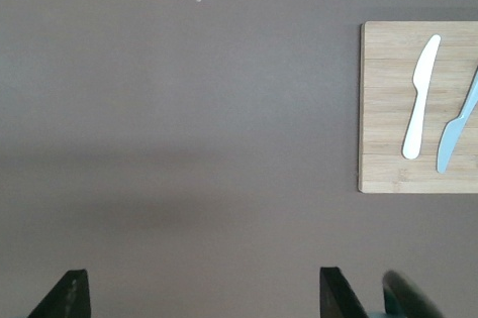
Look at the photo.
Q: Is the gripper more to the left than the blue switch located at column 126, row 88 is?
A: I can't see the blue switch here.
Q: Locate the cutting board with one point.
A: column 390, row 104
